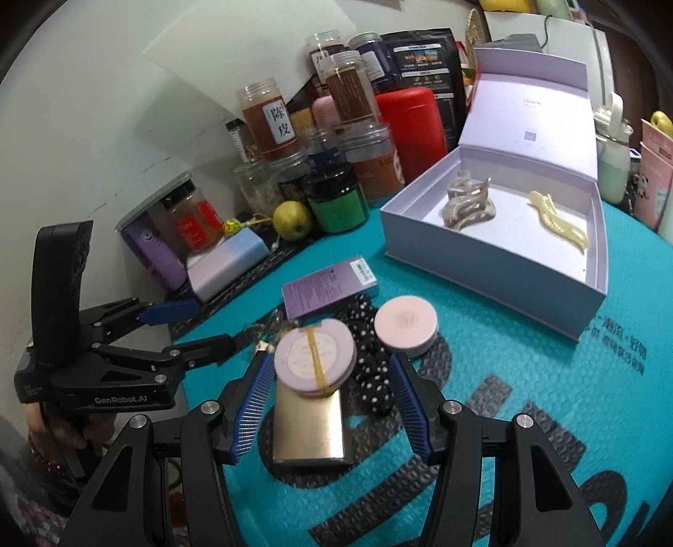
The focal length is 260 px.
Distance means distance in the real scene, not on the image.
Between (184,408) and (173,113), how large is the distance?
16.55 inches

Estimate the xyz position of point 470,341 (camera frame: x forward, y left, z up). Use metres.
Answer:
(0.183, -0.111, -0.043)

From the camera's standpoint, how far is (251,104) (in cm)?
26.5

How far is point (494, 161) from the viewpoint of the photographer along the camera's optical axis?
0.949 ft

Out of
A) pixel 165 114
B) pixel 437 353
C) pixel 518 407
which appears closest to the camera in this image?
pixel 518 407

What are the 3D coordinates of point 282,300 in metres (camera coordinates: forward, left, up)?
(0.280, 0.053, -0.014)

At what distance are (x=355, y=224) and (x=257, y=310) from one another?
0.16 m

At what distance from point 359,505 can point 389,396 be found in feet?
0.27

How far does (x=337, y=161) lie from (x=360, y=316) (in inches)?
9.80

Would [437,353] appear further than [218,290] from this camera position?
No

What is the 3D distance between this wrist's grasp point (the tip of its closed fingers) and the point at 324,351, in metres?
0.03

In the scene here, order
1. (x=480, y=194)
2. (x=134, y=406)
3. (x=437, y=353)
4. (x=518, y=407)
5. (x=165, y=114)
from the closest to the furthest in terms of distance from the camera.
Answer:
(x=134, y=406)
(x=518, y=407)
(x=437, y=353)
(x=480, y=194)
(x=165, y=114)

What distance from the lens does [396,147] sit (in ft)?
1.10

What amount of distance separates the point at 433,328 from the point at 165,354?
18.4cm

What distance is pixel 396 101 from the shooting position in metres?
0.29

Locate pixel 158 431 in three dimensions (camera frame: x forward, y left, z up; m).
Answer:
(0.063, 0.058, -0.048)

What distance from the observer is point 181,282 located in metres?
0.38

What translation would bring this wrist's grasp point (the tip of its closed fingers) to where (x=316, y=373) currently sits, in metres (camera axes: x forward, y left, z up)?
(0.022, 0.010, -0.016)

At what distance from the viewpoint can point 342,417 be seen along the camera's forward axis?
14.5cm

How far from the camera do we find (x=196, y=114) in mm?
309

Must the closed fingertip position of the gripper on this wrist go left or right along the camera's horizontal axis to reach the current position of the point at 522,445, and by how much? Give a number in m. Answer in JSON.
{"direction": "right", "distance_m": 0.057}

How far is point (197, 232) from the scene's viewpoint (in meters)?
0.35

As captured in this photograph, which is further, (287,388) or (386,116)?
(386,116)

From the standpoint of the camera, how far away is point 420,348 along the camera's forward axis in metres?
0.18

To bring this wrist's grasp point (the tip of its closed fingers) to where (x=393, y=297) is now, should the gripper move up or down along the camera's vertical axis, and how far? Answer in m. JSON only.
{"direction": "up", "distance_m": 0.027}

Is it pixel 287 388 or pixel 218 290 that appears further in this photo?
pixel 218 290

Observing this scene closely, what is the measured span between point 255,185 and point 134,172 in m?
0.21
